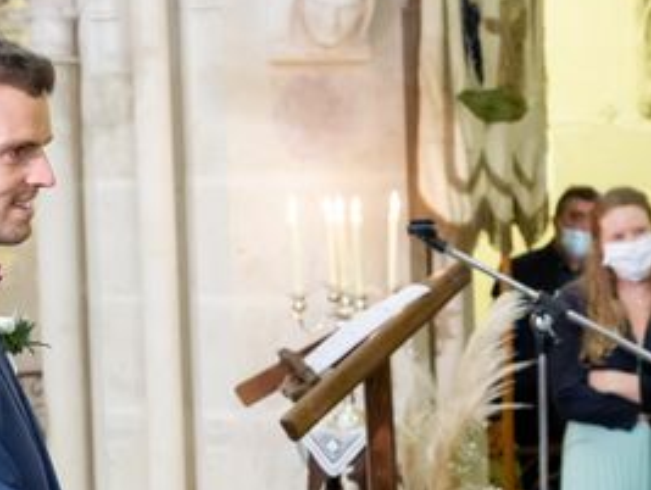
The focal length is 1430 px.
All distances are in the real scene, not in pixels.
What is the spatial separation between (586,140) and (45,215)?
6.32 m

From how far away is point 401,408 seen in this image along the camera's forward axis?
4433 mm

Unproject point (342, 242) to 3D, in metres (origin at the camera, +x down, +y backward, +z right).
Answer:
(-0.01, -4.28, 0.05)

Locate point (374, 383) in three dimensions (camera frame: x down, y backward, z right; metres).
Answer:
(0.29, -3.01, 0.10)

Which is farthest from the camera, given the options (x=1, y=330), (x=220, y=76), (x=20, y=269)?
(x=20, y=269)

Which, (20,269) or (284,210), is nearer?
(284,210)

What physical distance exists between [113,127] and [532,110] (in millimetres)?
1405

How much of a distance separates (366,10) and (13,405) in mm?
2565

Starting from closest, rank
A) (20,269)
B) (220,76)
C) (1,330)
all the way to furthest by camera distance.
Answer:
(1,330), (220,76), (20,269)

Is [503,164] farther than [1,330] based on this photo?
Yes

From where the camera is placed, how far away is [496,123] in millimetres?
4498

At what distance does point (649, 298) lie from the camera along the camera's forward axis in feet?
13.6

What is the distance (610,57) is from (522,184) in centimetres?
639

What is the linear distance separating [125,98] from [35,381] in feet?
9.83

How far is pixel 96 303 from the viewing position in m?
4.94

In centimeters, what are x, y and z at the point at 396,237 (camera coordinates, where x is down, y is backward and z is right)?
(-2, -445, 22)

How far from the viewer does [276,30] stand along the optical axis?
432cm

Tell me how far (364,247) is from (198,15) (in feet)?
2.91

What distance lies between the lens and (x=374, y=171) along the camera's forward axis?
4.51 m

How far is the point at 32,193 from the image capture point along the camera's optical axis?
200cm

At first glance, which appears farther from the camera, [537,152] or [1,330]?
[537,152]

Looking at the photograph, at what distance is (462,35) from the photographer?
4.36 metres

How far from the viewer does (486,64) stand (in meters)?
4.52
